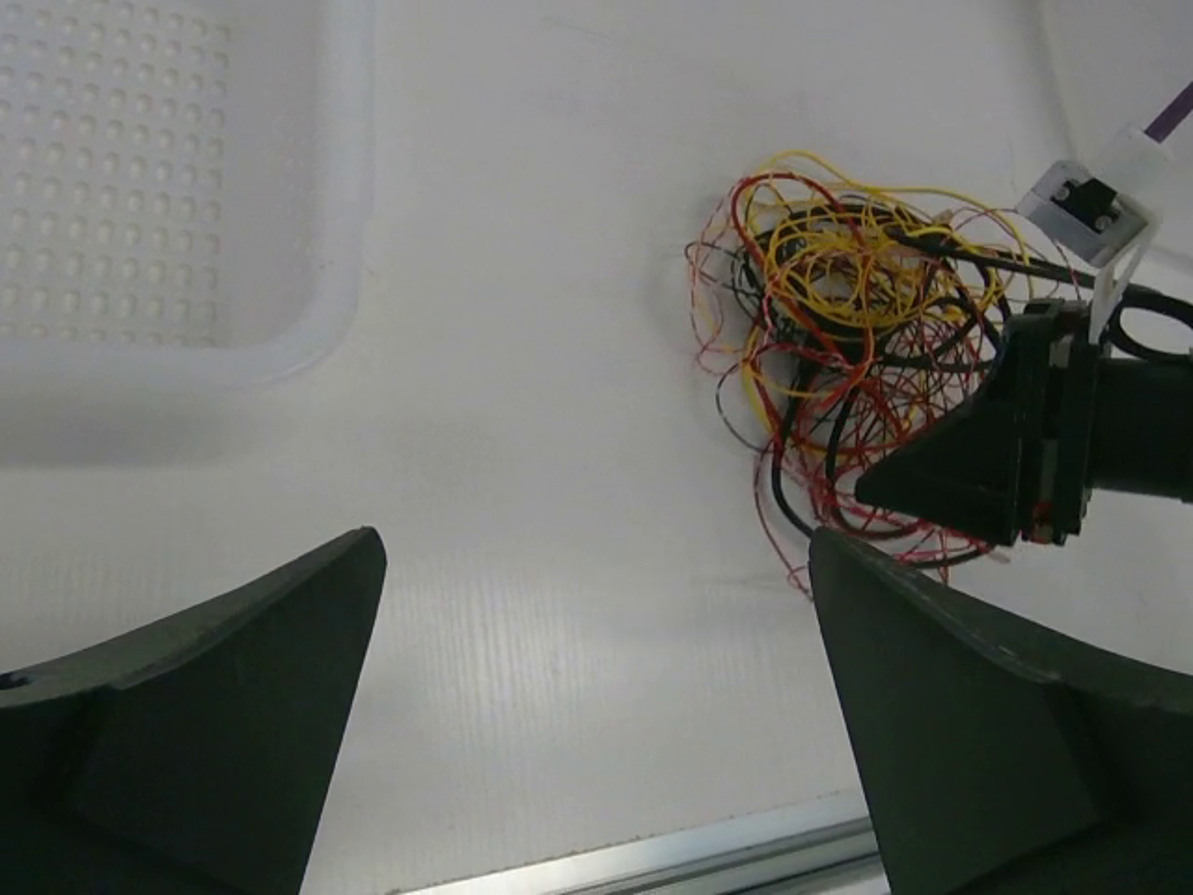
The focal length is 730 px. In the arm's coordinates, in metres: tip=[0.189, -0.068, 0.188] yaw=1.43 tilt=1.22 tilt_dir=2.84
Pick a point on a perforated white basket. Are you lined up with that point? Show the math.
Perforated white basket: at (189, 138)
Where the gripper would land if lowered vertically: (398, 630)
Gap right in the picture ≈ -0.108 m
Gap up in the picture ≈ 0.214 m
Picture right, in the arm's axes = (cos(yaw), sin(yaw)) = (cos(1.43), sin(1.43)) = (0.140, 0.990)
Picture up, in the arm's axes = (-sin(yaw), cos(yaw)) = (-0.990, 0.140)
Move = gap right × picture right + gap up × picture up = -0.108 × (0.140, 0.990) + 0.214 × (-0.990, 0.140) = (-0.227, -0.077) m
New position = tip + move = (0.189, -0.068) + (-0.227, -0.077) = (-0.038, -0.145) m
Length of the move = √((-0.227)² + (-0.077)²) = 0.240 m
Lined up (within 0.02 m)? 0.240 ≥ 0.02, so no
